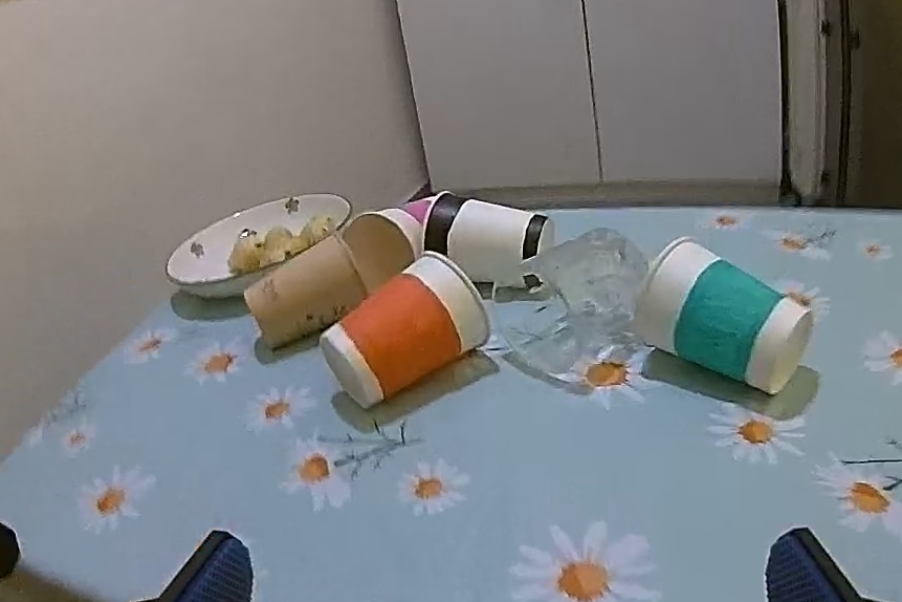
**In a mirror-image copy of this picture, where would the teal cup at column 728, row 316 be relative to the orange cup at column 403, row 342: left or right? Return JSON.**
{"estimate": "left"}

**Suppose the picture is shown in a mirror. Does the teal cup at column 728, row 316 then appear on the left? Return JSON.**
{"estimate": "yes"}

